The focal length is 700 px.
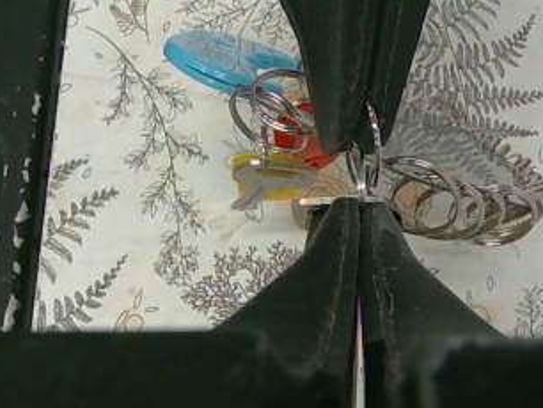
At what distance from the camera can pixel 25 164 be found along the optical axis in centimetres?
30.6

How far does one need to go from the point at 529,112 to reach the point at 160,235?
0.177 metres

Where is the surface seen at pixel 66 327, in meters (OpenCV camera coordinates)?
(-0.077, 0.046, 0.284)

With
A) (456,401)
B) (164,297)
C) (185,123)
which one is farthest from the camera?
(185,123)

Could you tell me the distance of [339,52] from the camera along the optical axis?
0.133m

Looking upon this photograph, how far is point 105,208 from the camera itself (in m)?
0.300

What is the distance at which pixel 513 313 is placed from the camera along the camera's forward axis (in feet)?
0.935

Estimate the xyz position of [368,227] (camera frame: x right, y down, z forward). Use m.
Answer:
(0.018, 0.004, 0.126)

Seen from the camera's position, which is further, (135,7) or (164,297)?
(135,7)

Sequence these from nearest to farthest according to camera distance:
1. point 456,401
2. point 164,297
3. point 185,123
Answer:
point 456,401, point 164,297, point 185,123

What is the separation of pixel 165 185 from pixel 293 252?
0.061 meters

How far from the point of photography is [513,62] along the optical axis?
1.066ft

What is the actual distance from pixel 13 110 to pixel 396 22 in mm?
227

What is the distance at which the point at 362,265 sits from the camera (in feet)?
0.353

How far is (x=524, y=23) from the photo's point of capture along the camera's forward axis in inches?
13.09

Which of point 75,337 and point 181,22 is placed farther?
point 181,22

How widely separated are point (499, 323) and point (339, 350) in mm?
229

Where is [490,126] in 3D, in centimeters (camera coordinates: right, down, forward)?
(10.2, -3.6, 31.3)

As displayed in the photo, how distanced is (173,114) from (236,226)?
59 mm

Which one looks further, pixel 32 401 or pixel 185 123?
pixel 185 123

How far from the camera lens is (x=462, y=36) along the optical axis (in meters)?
0.330

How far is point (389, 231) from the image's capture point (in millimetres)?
124
